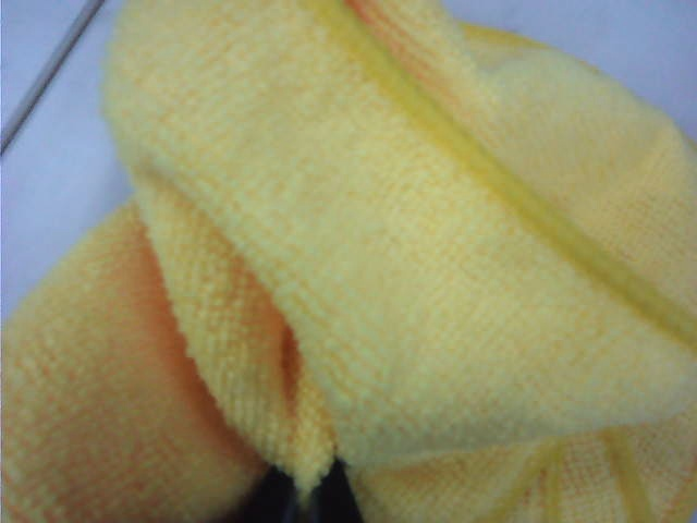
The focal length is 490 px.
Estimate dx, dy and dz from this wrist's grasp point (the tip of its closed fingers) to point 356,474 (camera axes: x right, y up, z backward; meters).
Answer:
(0.009, -0.005, -0.001)

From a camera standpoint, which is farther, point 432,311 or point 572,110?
point 572,110

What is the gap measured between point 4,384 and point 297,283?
0.051 metres

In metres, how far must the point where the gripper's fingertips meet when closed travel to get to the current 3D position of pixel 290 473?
0.009

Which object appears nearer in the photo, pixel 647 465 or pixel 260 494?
pixel 260 494

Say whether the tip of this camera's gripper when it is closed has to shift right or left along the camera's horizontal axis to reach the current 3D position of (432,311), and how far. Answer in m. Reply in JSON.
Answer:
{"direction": "right", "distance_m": 0.024}

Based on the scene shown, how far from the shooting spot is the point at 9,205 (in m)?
0.116

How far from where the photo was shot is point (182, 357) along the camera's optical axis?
0.313 feet

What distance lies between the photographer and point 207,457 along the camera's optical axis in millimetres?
89

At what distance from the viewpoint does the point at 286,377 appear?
9.4 centimetres

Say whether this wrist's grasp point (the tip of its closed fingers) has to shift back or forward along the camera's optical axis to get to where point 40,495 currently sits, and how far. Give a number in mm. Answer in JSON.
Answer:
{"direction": "back", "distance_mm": 20}

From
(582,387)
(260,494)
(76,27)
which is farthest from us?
(76,27)

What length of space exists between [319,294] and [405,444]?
0.032 m

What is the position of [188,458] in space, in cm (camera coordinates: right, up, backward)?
(-2.9, -3.5, -8.8)

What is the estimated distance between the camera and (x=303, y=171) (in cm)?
9.6

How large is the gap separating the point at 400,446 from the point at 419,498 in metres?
0.016

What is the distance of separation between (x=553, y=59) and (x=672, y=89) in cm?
3.5

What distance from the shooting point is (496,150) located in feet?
0.375

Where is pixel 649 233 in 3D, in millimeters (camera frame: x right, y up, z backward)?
(74, 7, -125)

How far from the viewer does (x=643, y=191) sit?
0.128m

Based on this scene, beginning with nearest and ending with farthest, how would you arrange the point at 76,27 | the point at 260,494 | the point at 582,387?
the point at 260,494 < the point at 582,387 < the point at 76,27

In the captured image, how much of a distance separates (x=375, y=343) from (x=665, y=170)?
95 millimetres

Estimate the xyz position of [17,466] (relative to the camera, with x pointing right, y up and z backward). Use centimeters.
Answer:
(-5.2, -3.2, -7.6)

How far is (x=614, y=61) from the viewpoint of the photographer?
0.135m

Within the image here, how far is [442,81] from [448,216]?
33mm

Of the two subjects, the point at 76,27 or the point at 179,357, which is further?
the point at 76,27

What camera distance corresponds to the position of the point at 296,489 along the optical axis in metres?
0.083
